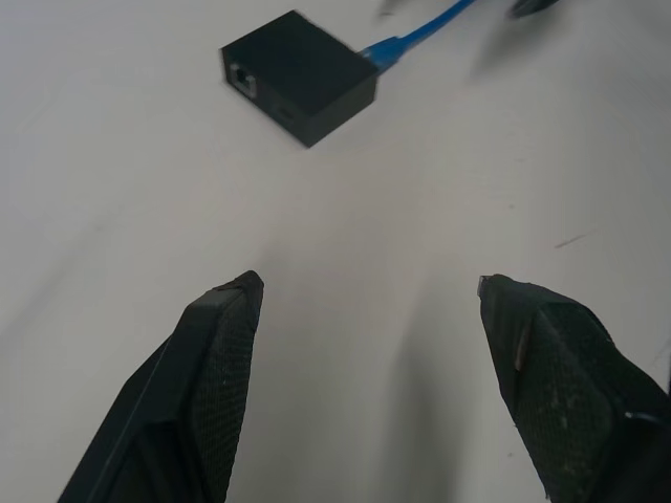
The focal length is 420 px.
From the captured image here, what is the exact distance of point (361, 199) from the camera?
172 mm

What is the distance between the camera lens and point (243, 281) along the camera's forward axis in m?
0.096

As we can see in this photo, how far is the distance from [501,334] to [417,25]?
192 millimetres

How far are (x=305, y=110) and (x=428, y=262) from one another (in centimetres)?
7.7

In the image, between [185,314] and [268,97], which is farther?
[268,97]

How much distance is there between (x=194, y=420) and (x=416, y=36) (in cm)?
21.5

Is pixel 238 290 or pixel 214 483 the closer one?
pixel 214 483

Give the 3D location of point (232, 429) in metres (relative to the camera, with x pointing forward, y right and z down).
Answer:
(0.076, -0.019, 0.032)

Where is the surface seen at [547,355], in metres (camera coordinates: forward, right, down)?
(0.071, 0.036, 0.018)

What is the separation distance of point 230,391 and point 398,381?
0.076 m

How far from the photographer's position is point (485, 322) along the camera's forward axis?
0.099m

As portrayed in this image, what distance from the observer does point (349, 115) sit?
18.9 cm

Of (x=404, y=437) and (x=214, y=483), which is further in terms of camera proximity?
(x=404, y=437)

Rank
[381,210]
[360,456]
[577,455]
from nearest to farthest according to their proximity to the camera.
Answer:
[577,455], [360,456], [381,210]

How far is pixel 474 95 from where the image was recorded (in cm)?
20.4

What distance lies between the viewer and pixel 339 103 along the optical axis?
0.174 meters

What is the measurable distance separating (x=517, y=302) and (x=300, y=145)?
0.128m

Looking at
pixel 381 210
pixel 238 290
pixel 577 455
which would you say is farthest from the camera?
pixel 381 210

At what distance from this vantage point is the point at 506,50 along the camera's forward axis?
8.64 inches

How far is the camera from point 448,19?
0.223 metres

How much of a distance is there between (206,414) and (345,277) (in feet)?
0.302

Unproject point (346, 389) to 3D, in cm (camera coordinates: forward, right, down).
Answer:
(13.4, 0.3, 4.4)

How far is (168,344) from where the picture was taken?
0.229ft
